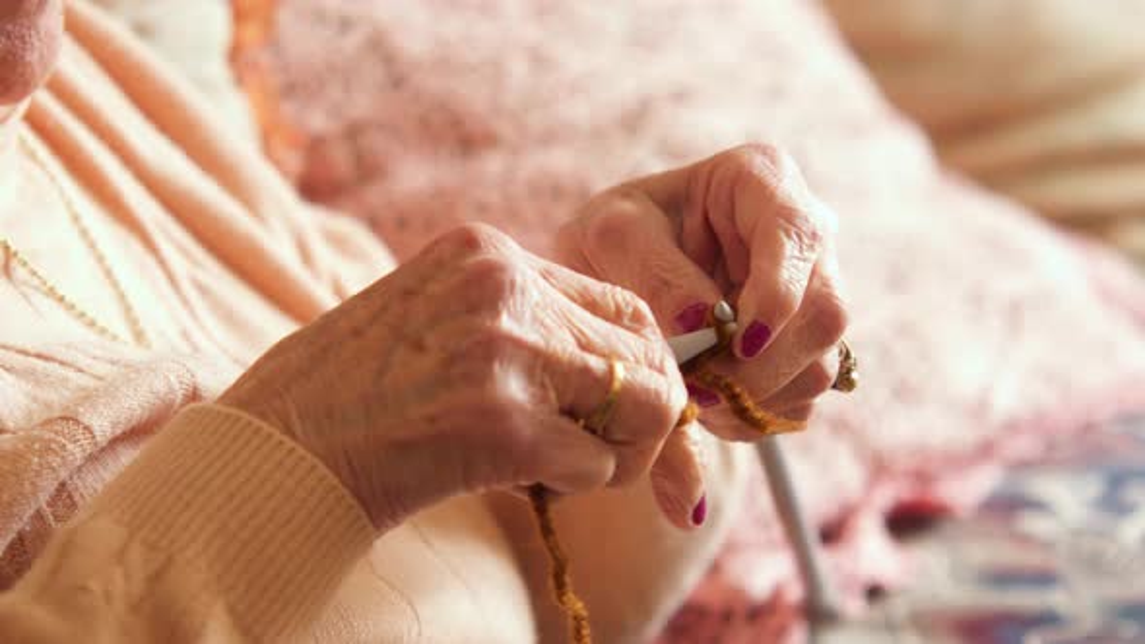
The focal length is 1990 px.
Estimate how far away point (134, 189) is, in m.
0.619
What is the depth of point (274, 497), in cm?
47.4
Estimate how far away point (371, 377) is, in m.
0.472
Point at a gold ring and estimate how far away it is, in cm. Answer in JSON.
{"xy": [608, 398], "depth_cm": 47.5}
